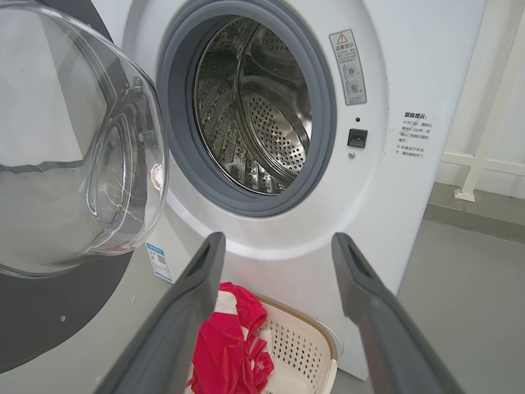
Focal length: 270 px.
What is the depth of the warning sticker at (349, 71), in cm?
30.6
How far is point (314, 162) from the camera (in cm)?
39.0
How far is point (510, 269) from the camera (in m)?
0.849
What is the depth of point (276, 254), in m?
0.499
